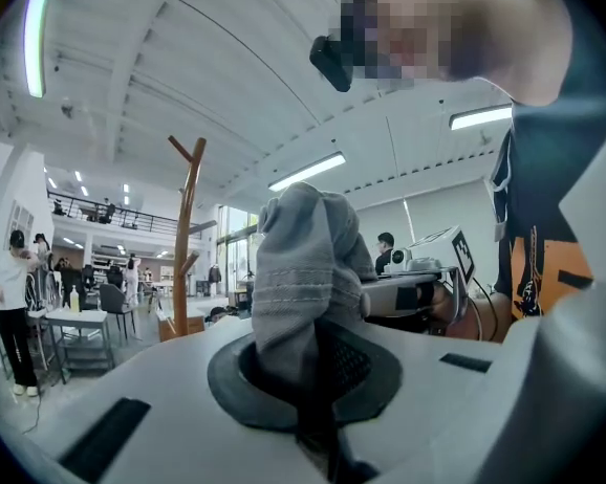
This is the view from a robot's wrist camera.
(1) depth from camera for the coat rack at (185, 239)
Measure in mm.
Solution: 347 millimeters
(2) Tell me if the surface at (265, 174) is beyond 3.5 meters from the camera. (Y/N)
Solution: N
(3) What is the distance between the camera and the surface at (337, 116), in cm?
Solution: 145.2 centimeters
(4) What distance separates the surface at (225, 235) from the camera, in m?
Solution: 4.905 meters
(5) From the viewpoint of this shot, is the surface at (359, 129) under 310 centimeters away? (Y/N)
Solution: Y
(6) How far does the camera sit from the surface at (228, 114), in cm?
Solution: 128.3 centimeters
